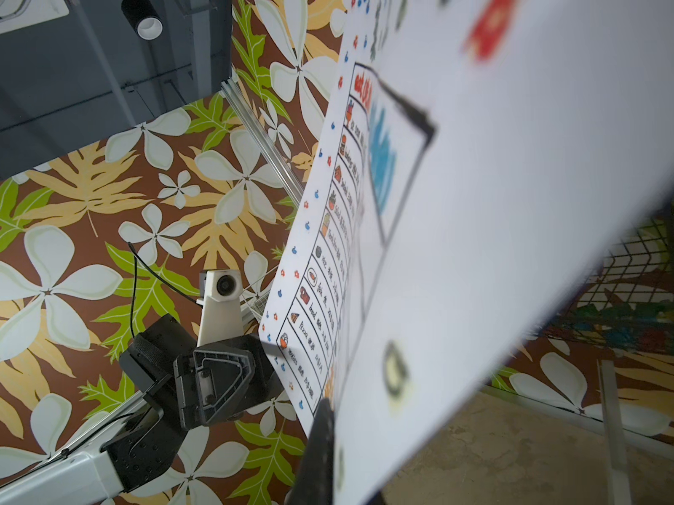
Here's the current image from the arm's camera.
Q1. When you look at this picture and think about how far things are from the camera, which would you say is nearer, the spot at pixel 4,274 or the spot at pixel 539,442?
[A] the spot at pixel 4,274
[B] the spot at pixel 539,442
A1. B

Q2. What is the distance between the spot at pixel 539,442 and the spot at pixel 20,289, measured point to point?
[A] 2037 mm
[B] 4057 mm
[C] 514 mm
[D] 1023 mm
A2. D

Q3. Report the depth value at the spot at pixel 97,408.
[A] 429 mm
[B] 303 mm
[C] 213 mm
[D] 609 mm
A3. D

Q4. Estimate the distance that separates the spot at pixel 106,140 and the spot at pixel 161,298.
[A] 1405 mm
[B] 2681 mm
[C] 736 mm
[D] 386 mm
A4. D

Q5. How far away does the spot at pixel 106,140 sit from the point where this was shot?
[A] 681 mm
[B] 384 mm
[C] 216 mm
[D] 1208 mm
A5. A

Q6. How much more distant than the spot at pixel 319,252 is the spot at pixel 20,289?
[A] 261 mm
[B] 379 mm
[C] 179 mm
A6. B

